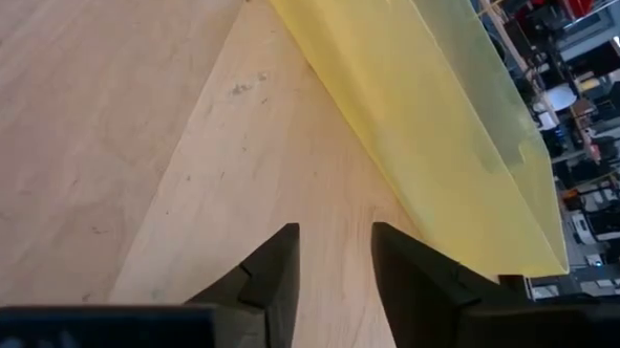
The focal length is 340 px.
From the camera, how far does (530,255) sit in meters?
0.195

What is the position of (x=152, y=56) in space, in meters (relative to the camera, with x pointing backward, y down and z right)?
(-0.128, -0.045, -0.061)

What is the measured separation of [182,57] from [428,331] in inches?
5.16

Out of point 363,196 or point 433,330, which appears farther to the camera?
point 363,196

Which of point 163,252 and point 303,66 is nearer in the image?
point 163,252

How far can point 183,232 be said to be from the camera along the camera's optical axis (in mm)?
112

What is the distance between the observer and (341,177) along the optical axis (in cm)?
18.8

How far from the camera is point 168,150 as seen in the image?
119 mm

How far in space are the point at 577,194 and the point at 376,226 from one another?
4.778 meters

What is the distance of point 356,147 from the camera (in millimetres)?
210

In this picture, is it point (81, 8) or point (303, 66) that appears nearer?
point (81, 8)

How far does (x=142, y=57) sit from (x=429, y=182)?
0.163 metres

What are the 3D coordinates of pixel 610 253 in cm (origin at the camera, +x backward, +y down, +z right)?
(-357.0, 83.0, 313.6)

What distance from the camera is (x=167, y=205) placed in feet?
0.365

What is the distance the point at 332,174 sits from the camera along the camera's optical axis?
0.183m

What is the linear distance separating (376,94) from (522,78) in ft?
8.896

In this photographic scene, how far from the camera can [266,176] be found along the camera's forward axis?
0.148 m

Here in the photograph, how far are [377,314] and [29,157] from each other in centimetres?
15.5

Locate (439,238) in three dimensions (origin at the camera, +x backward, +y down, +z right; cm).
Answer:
(-22.0, 4.2, 8.3)

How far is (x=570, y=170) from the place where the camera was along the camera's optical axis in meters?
3.864

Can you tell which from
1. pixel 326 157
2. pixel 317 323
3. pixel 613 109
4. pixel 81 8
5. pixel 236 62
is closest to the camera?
pixel 81 8

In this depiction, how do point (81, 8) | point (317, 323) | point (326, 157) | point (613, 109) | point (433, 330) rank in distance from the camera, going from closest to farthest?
1. point (433, 330)
2. point (81, 8)
3. point (317, 323)
4. point (326, 157)
5. point (613, 109)

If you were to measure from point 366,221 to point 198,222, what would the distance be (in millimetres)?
102
